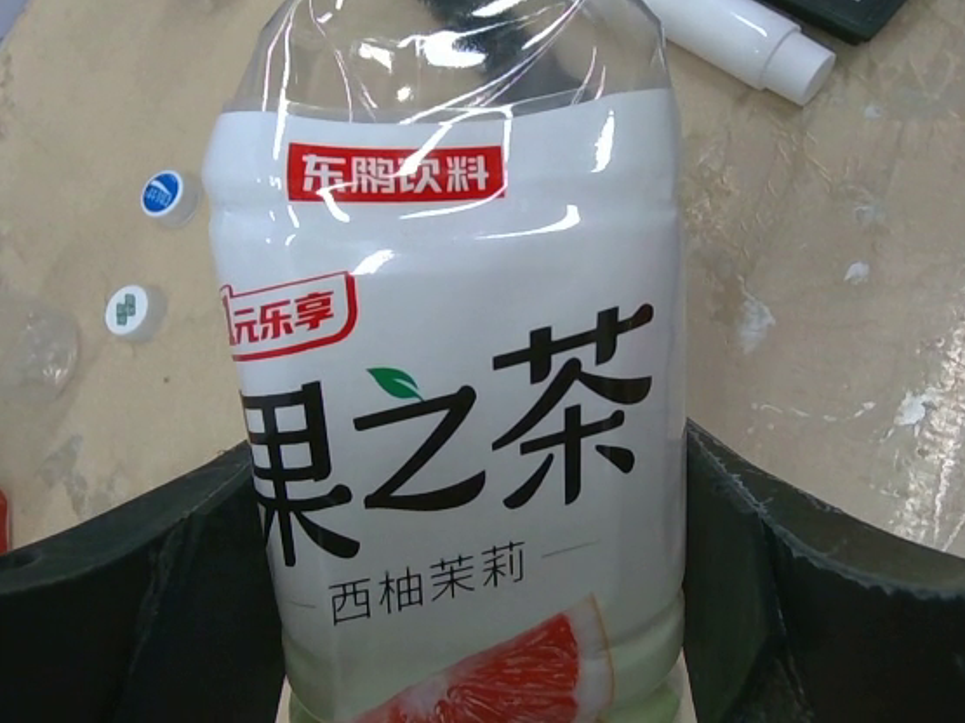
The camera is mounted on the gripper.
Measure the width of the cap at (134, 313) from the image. About 32 mm
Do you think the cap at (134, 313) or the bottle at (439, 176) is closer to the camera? The bottle
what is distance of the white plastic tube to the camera About 297 mm
